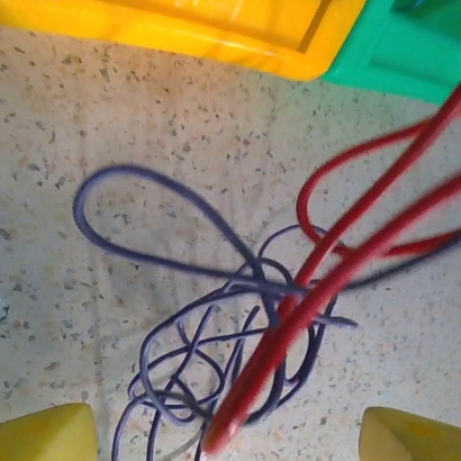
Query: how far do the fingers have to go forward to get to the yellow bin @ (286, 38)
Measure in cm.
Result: 9.3 cm.
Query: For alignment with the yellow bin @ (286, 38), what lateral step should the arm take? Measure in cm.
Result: Right by 1.8 cm.
